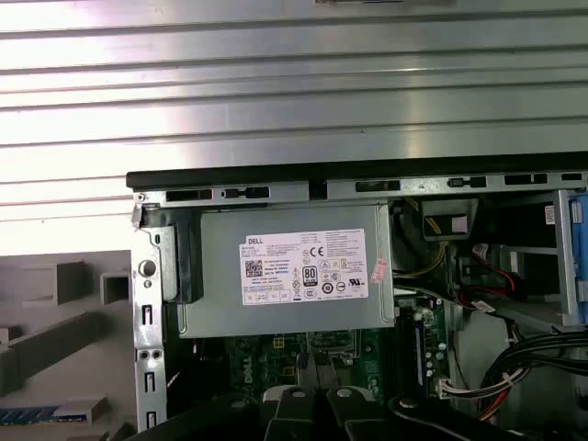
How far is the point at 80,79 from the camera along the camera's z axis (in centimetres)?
38.4

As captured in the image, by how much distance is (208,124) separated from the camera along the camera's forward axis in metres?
0.39

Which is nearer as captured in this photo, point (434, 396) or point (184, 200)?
point (184, 200)

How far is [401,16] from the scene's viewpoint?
1.299 ft

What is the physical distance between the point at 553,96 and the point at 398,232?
0.769 feet

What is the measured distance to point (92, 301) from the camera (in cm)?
36.9

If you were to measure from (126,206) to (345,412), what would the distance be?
345 mm

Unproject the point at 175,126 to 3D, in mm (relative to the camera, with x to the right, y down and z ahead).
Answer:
(-127, -105, 385)

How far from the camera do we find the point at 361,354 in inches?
14.32

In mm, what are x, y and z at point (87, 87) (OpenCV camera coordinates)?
(-220, -147, 384)

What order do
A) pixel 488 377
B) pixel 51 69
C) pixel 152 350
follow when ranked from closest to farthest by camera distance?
pixel 152 350 → pixel 488 377 → pixel 51 69

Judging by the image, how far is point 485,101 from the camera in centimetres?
39.5

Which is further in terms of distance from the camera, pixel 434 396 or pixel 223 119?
pixel 223 119

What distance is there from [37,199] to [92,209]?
59 mm

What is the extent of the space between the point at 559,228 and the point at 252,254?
193 millimetres

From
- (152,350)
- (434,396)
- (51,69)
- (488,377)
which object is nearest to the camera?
(152,350)

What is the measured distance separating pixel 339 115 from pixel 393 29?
0.11 m

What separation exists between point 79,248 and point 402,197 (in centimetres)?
33.2

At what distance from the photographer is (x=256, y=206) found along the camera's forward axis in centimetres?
22.1

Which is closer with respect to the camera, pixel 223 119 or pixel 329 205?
pixel 329 205

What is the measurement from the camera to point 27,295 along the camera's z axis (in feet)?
1.20

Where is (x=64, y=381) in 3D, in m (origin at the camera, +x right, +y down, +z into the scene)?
(-0.233, 0.159, 0.365)

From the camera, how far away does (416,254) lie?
1.246 ft
